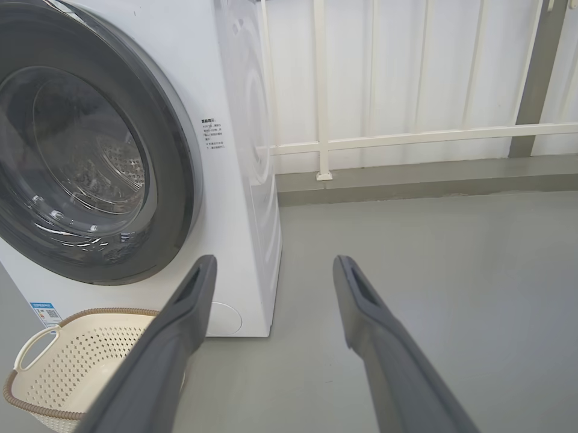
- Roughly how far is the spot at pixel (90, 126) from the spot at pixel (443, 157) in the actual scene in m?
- Around 1.273 m, point to point.
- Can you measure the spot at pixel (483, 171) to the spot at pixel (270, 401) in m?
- They're about 1.153 m apart.
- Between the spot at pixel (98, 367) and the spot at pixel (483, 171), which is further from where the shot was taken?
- That would be the spot at pixel (483, 171).
